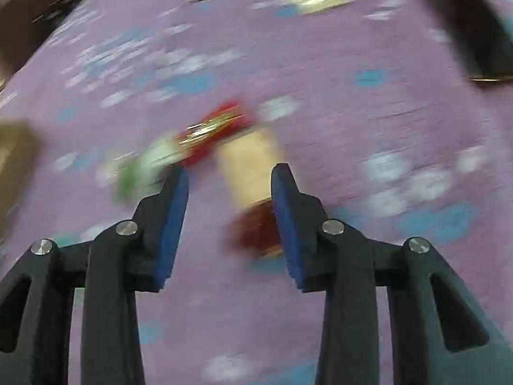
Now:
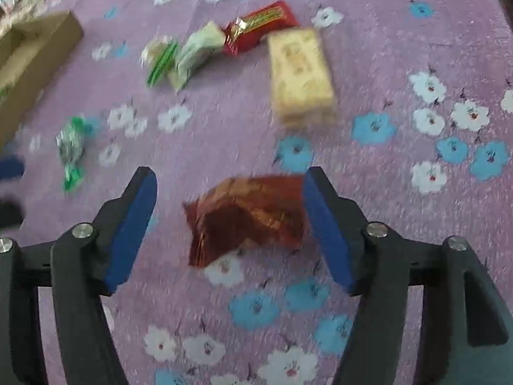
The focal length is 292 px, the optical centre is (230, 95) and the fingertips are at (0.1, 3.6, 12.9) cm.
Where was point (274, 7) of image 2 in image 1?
[226, 108]
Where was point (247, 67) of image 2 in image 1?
[208, 179]
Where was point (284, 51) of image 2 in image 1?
[242, 158]
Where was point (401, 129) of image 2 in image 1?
[364, 220]
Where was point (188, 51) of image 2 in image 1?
[150, 169]
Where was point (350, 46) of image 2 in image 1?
[306, 137]
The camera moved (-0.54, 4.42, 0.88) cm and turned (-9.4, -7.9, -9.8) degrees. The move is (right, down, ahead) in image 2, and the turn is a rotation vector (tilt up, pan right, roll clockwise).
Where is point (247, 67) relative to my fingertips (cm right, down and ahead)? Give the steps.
Same point in image 1: (208, 179)
Lens distortion: small
Without the rotation = (208, 179) rotated by (9.4, 7.9, 9.8) degrees = (239, 128)
Shift in y = 128 − 67 = 61 px
Pixels from centre = 128 − 95 = 33 px
Depth = (focal length × move down − pixels from centre × move ahead) / shift = (292 × 4.42 − 33 × 0.88) / 61 = (1290.64 − 29.04) / 61 = 1261.6 / 61 = 20.7 cm
Right of the camera = (x − centre x) × depth / focal length = (247 − 230) × 20.7 / 292 = 1.2 cm
Down from the camera = (y − centre y) × depth / focal length = (67 − 95) × 20.7 / 292 = -2.0 cm
From the fingertips = (right, down, depth) − fingertips = (1.2, -2.0, 20.7) − (0.1, 3.6, 12.9) = (1.1, -5.6, 7.8) cm
Between the fingers? no
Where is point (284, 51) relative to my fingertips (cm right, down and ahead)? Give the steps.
Same point in image 1: (242, 158)
Lens distortion: small
Without the rotation = (242, 158) rotated by (9.4, 7.9, 9.8) degrees = (275, 114)
Shift in y = 114 − 51 = 63 px
Pixels from centre = 114 − 95 = 19 px
Depth = (focal length × move down − pixels from centre × move ahead) / shift = (292 × 4.42 − 19 × 0.88) / 63 = (1290.64 − 16.72) / 63 = 1273.92 / 63 = 20.2 cm
Right of the camera = (x − centre x) × depth / focal length = (284 − 230) × 20.2 / 292 = 3.7 cm
Down from the camera = (y − centre y) × depth / focal length = (51 − 95) × 20.2 / 292 = -3.0 cm
From the fingertips = (right, down, depth) − fingertips = (3.7, -3.0, 20.2) − (0.1, 3.6, 12.9) = (3.6, -6.6, 7.3) cm
Between the fingers? no
